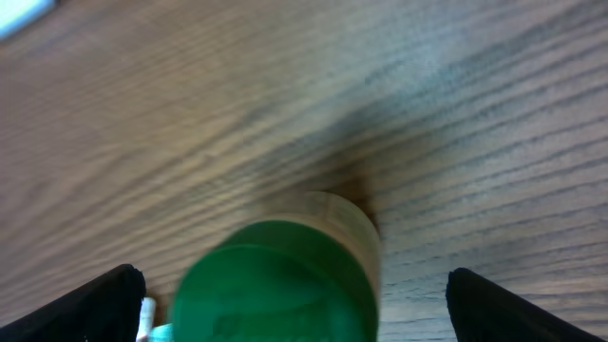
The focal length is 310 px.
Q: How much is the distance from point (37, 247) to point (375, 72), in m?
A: Around 0.276 metres.
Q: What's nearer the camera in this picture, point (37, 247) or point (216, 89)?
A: Point (216, 89).
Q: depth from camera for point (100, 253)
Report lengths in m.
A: Around 0.218 metres.
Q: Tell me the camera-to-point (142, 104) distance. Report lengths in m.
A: Around 0.196 metres.
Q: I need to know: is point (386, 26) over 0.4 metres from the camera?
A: No.
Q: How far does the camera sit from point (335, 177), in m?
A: Around 0.166 metres.
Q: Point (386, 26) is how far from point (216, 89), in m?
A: Around 0.099 metres.
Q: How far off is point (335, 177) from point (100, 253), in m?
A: Around 0.179 metres.
